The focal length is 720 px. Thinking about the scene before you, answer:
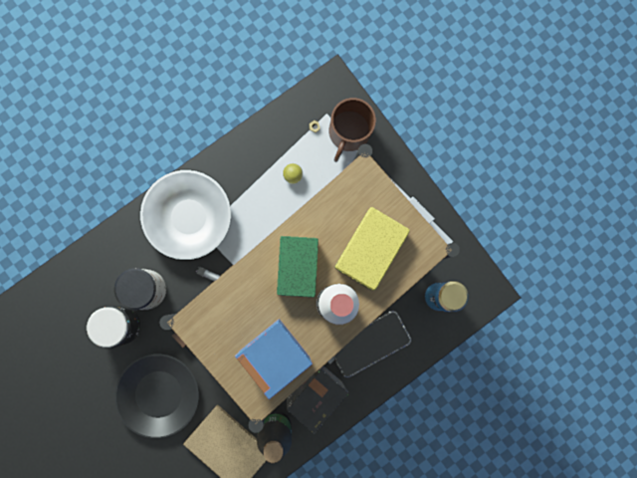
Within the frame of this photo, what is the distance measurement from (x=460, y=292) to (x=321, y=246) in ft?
1.037

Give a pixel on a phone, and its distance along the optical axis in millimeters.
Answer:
(372, 344), 1380 millimeters

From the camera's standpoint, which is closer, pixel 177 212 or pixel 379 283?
pixel 379 283

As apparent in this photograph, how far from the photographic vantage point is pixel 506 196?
210.4cm

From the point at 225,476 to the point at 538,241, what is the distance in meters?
1.195

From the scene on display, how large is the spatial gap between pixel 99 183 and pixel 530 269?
126.3 centimetres

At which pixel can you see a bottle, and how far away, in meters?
(275,436), 1.191 meters

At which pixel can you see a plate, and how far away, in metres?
(156,395), 1.362 metres

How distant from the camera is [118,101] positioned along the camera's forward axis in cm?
207.9

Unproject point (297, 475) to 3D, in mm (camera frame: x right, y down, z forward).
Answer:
(-60, 661, 2016)

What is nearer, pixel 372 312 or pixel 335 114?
pixel 372 312

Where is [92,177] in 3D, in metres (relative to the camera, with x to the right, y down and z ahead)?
(-0.646, -0.175, 2.058)

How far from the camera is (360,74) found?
211.5 centimetres

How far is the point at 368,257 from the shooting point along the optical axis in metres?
1.062

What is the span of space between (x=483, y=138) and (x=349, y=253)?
3.881 ft

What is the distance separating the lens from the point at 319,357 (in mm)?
1075

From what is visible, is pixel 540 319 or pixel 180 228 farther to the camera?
pixel 540 319

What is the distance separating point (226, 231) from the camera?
1348 mm

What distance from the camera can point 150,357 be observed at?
53.11 inches

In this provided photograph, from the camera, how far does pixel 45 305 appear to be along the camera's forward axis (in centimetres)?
137.0
